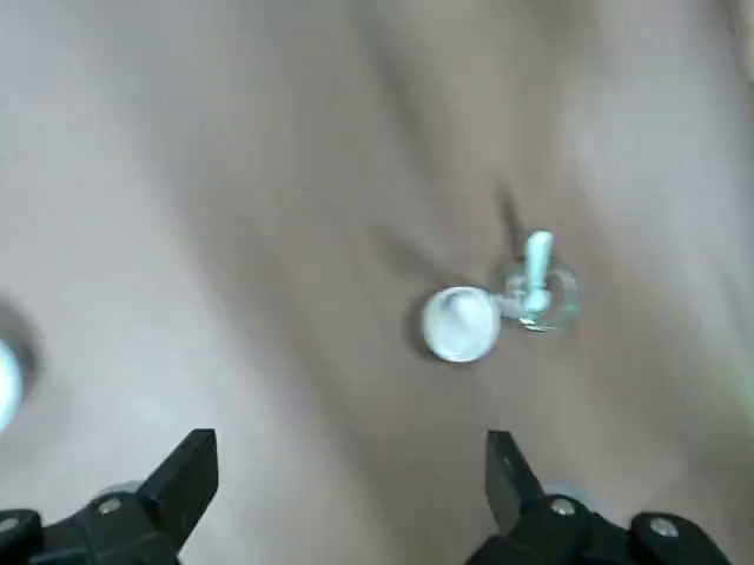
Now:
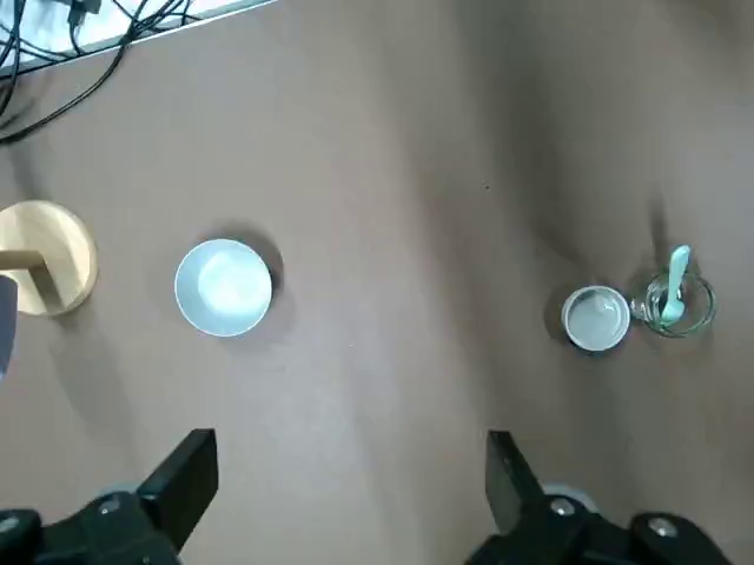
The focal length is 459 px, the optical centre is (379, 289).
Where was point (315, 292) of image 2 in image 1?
[98, 363]
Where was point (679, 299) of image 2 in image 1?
[543, 287]
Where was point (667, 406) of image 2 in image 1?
[547, 403]
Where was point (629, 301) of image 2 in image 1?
[494, 299]
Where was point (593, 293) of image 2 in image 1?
[454, 298]
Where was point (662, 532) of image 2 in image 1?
on the gripper
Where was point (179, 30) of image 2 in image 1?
out of view
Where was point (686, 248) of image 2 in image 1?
[541, 234]
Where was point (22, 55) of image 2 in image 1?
out of view
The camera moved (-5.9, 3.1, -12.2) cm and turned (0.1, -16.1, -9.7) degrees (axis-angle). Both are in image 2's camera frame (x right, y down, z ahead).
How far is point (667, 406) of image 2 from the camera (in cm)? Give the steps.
In image 1: (547, 403)
Lens distortion: small
With the camera's turn undone = (547, 403) rotated by (-0.1, 16.1, 9.7) degrees = (687, 465)
Disparity in y = 465 - 406 = 59 px
Pixels from centre = 465 - 289 = 176 px
Depth = (focal length · move down - pixels from centre · move ahead) / disparity = (459 · 3.1 - 176 · (-12.2)) / 59 = (1422.9 - (-2147.2)) / 59 = 3570.1 / 59 = 60.5 cm
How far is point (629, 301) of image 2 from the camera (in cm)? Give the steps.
In image 1: (494, 299)
Lens distortion: small
With the camera's turn undone = (494, 299) rotated by (-0.1, 16.1, 9.7) degrees = (641, 334)
Disparity in y = 334 - 301 = 33 px
Pixels from centre = 334 - 289 = 45 px
Depth = (focal length · move down - pixels from centre · move ahead) / disparity = (459 · 3.1 - 45 · (-12.2)) / 33 = (1422.9 - (-549)) / 33 = 1971.9 / 33 = 59.8 cm
